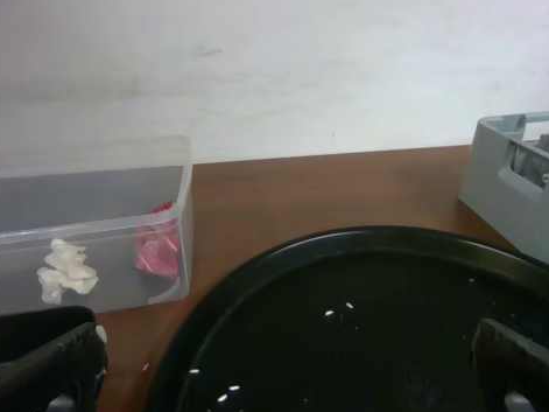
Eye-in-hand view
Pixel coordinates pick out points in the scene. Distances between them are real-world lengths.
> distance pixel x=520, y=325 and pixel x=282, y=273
207 mm
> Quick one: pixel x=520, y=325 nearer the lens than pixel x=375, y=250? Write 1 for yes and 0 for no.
1
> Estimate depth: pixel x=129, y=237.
293 mm
